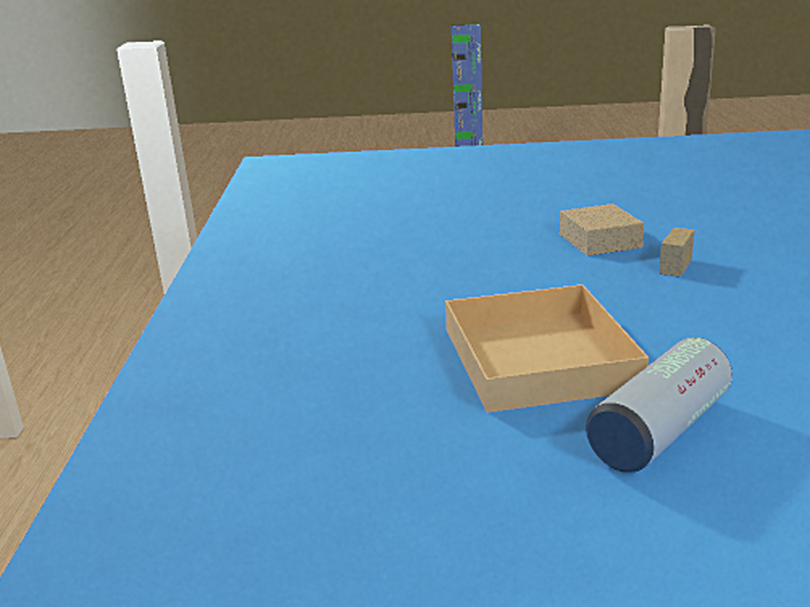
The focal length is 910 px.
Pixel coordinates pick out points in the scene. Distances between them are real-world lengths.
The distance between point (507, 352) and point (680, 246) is 25.2 centimeters.
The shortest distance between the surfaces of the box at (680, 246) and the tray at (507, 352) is 13.1 centimeters.
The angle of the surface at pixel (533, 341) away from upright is 90 deg.
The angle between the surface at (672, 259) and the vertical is 0 deg.
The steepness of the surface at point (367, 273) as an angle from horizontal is 0 deg.
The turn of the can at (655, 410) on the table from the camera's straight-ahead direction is 43 deg.
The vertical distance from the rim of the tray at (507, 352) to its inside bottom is 2.8 centimeters.
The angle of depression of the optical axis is 24 deg.
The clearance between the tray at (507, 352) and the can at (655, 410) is 1.2 centimeters.
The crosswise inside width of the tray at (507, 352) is 13.1 centimeters.
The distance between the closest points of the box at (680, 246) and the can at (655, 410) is 24.2 centimeters.
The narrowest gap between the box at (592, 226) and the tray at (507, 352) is 15.4 centimeters.
